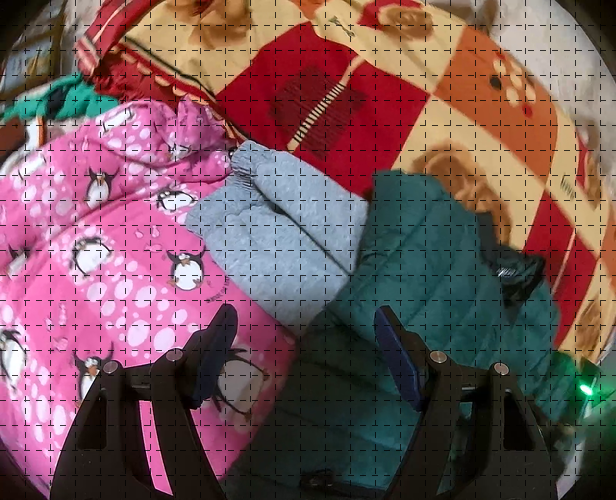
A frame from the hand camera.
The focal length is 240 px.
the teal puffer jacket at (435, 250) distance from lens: 20 centimeters
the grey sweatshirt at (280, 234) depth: 25 centimeters
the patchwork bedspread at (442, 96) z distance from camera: 26 centimeters
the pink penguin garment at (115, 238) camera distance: 19 centimeters
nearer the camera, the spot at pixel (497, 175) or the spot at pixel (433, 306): the spot at pixel (433, 306)
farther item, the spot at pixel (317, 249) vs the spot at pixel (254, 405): the spot at pixel (317, 249)
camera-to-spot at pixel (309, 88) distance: 28 centimeters
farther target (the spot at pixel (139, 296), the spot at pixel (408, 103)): the spot at pixel (408, 103)
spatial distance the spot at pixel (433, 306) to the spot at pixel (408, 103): 29 centimeters
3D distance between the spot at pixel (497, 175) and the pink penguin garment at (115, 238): 51 centimeters
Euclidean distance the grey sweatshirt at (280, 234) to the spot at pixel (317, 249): 4 centimeters
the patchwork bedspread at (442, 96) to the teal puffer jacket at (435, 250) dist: 26 centimeters
